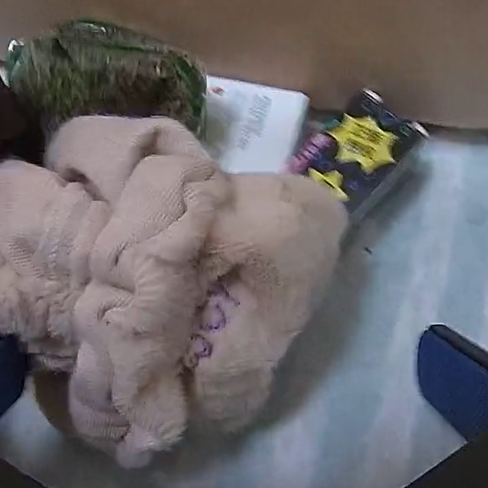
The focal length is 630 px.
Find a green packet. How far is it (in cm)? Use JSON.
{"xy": [109, 73], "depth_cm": 17.4}
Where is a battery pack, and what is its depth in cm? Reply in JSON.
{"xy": [361, 149], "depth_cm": 17.0}
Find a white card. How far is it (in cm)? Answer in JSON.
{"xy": [259, 116], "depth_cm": 19.0}
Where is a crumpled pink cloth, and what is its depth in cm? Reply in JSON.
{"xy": [142, 259], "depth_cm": 11.0}
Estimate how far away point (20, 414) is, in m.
0.16
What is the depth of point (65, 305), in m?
0.12
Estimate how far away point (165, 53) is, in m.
0.18
